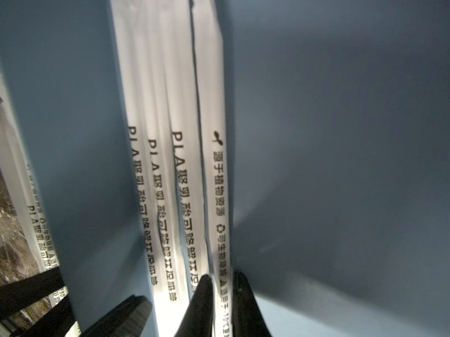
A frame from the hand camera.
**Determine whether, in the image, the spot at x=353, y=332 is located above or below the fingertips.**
Below.

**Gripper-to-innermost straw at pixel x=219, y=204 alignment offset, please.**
Left by 1 mm, up by 40 mm.

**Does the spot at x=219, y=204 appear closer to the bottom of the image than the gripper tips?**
No.

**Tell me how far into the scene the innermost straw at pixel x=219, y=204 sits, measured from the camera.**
Approx. 83 mm.

